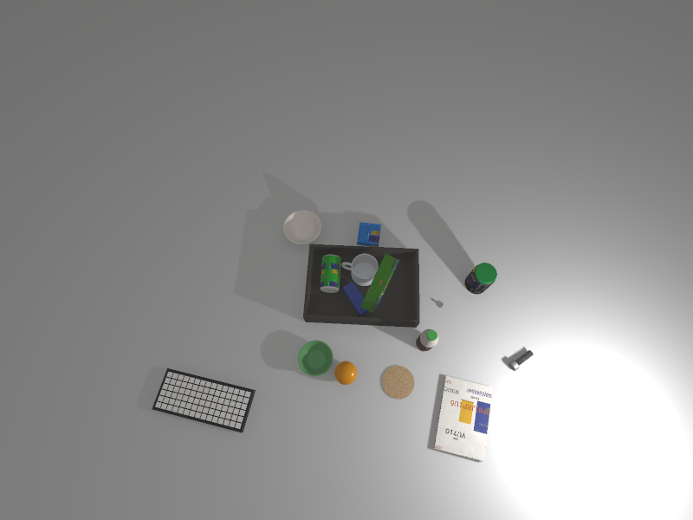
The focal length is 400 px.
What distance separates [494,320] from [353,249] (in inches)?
21.25

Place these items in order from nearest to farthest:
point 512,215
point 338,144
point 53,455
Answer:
point 53,455
point 512,215
point 338,144

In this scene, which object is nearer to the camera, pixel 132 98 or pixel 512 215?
pixel 512 215

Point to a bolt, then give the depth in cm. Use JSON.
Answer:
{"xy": [520, 360], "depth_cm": 130.9}

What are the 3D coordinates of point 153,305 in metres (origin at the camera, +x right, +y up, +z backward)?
(-0.674, -0.159, -1.410)

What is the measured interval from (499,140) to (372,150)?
0.52 metres

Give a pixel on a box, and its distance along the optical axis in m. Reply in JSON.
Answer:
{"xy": [379, 283], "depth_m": 1.317}

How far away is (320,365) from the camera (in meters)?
1.33

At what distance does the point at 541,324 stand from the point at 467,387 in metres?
0.35

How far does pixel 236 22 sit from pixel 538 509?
225.8 centimetres

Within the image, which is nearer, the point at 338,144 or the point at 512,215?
the point at 512,215

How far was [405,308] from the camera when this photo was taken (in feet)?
4.58

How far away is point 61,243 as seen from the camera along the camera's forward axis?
1497 mm

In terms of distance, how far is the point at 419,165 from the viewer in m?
1.61

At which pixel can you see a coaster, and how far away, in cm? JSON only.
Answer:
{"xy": [398, 382], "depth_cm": 130.7}

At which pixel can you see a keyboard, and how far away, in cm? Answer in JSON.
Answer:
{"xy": [204, 399], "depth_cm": 128.4}

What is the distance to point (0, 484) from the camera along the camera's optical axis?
1.22 meters

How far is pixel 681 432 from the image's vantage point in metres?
1.25

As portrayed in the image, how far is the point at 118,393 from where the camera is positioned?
130.6cm

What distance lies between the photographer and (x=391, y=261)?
1.31m

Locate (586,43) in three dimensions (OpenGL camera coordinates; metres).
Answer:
(1.093, 0.983, -1.832)
